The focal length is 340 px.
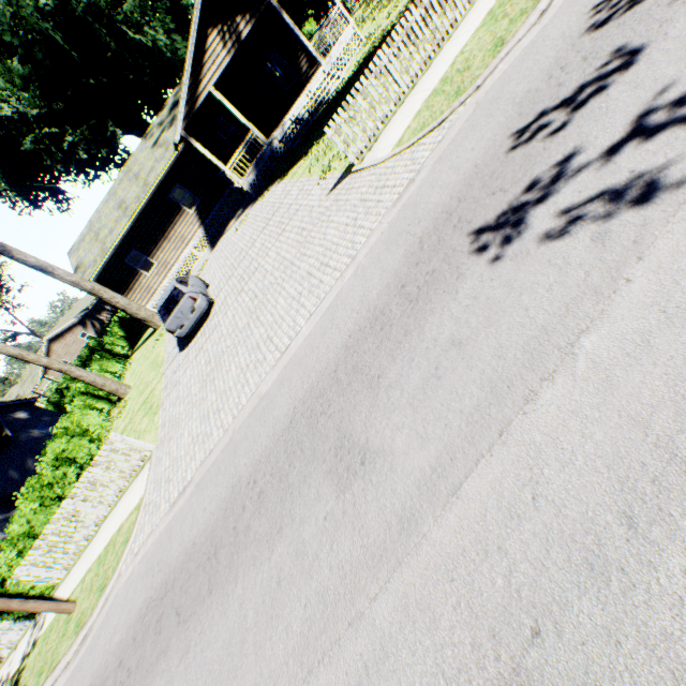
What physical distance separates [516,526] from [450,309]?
8.26 ft

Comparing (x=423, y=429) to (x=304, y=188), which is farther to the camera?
(x=304, y=188)

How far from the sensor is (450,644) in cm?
267

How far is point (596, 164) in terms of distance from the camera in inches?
152

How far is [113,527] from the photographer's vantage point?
9367 millimetres

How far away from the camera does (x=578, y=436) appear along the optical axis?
2.73 meters

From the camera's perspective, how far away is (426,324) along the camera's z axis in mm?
4578

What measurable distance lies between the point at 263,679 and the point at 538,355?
450 centimetres

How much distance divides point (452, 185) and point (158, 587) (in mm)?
8806

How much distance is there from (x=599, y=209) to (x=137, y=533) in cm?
1064

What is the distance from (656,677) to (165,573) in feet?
23.2

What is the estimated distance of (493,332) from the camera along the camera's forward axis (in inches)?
148

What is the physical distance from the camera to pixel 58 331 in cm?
4797

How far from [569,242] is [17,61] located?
112 ft

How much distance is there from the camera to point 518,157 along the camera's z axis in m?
4.89

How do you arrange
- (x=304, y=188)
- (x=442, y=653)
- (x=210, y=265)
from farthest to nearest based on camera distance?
(x=210, y=265), (x=304, y=188), (x=442, y=653)

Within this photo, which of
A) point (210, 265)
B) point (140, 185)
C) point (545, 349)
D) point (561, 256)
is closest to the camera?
point (545, 349)

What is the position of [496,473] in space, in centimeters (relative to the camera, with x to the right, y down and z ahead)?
(136, 115, 304)

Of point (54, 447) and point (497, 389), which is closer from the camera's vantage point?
point (497, 389)

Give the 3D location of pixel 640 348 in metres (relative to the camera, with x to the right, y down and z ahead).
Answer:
(2.36, 0.05, 2.72)

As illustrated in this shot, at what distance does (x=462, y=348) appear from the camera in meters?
3.96

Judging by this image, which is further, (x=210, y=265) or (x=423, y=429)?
(x=210, y=265)

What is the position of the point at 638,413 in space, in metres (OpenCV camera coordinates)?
(2.18, 0.52, 2.54)
